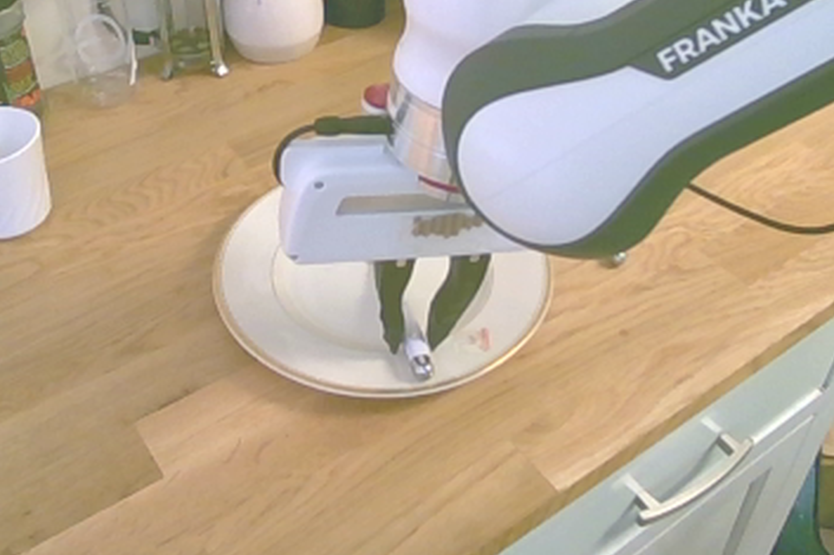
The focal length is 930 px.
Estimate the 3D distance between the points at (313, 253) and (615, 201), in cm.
24.1
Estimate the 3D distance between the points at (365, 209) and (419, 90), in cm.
9.0
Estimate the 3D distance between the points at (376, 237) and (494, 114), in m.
0.209
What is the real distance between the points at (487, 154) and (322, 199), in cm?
18.0
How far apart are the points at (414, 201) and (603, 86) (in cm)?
22.2
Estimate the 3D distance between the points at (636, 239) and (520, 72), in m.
0.078
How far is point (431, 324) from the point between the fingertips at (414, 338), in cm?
1.5
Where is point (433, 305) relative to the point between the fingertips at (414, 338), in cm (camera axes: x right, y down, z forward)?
1.2, -2.4, -1.0
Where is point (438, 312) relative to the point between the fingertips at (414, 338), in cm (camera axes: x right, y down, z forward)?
1.4, -2.1, -2.1
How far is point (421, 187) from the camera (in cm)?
52.1
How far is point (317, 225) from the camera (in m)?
0.531
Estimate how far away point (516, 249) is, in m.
0.570
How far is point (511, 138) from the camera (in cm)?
34.5
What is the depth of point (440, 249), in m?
0.559
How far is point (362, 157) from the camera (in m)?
0.515
